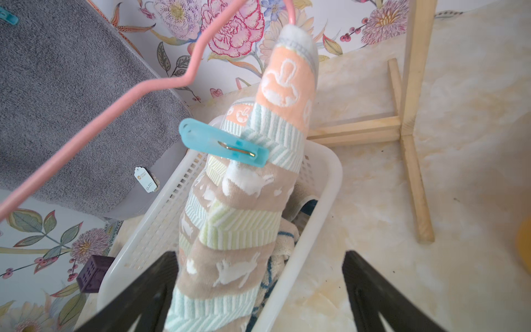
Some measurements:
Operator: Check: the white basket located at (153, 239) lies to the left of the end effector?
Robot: yes
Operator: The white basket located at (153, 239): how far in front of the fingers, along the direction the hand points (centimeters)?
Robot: about 16.6 centimeters
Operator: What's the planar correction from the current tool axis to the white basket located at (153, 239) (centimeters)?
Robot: left: 18.5 centimeters; down: 17.1 centimeters
